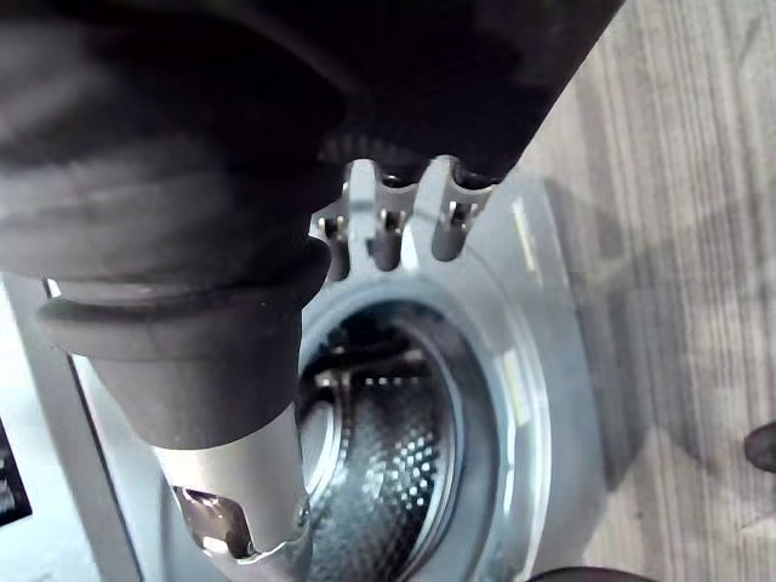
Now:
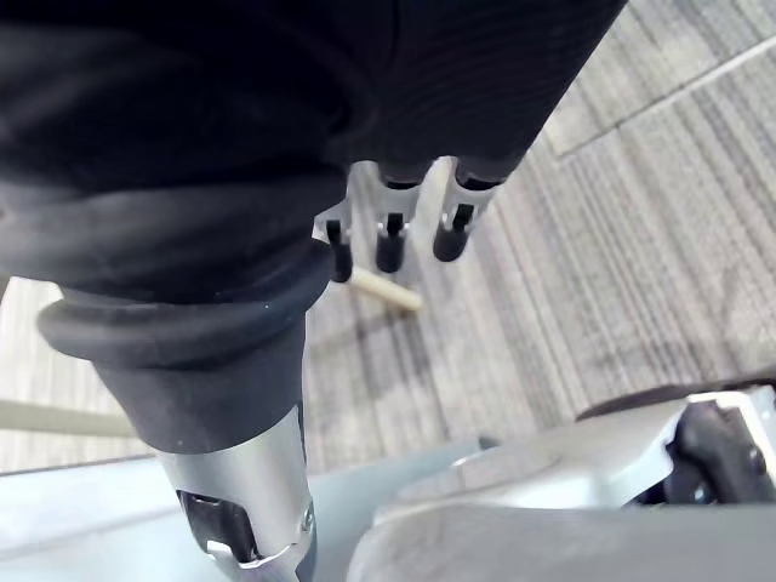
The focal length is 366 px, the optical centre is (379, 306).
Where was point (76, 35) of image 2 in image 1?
on the gripper
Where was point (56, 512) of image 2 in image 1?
hidden
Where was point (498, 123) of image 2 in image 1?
on the gripper
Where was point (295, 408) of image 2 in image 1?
on the gripper
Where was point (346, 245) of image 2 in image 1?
on the gripper
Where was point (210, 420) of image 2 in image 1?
on the gripper
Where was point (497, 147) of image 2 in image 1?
on the gripper
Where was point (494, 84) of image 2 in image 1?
on the gripper
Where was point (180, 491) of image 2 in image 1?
on the gripper
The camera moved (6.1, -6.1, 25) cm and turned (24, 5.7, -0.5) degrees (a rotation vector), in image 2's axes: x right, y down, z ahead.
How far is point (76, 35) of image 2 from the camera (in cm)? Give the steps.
Same point in image 1: it moves with the camera, so can't triangulate
Depth by eye ≈ 3.1 cm
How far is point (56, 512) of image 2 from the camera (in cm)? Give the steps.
Same point in image 1: hidden, so can't triangulate
Depth by eye ≈ 48.8 cm
